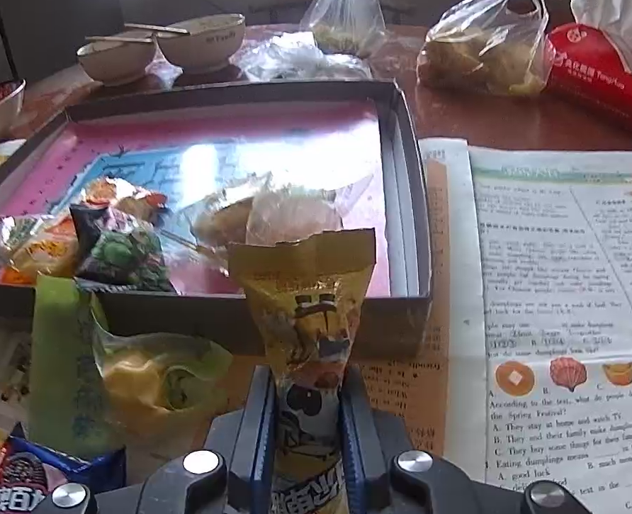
The red tissue pack at (627, 81) is at a depth of 325 mm.
Straight-line distance, the long yellow snack packet at (310, 358) to the green-wrapped pastry at (145, 378): 75 mm.
The distance from the camera to the long yellow snack packet at (310, 358) is 104 mm.
Looking at the spot at pixel (401, 308) and the spot at pixel (466, 478), what sits nearer the lens is the spot at pixel (466, 478).
The distance between the camera and the spot at pixel (166, 434) comes out to 148 mm.
The scene depth at the green-wrapped pastry at (145, 378) is 144 mm.
In terms of distance to the camera, between the spot at pixel (599, 294) and the spot at pixel (615, 76) the larger belongs to the spot at pixel (615, 76).
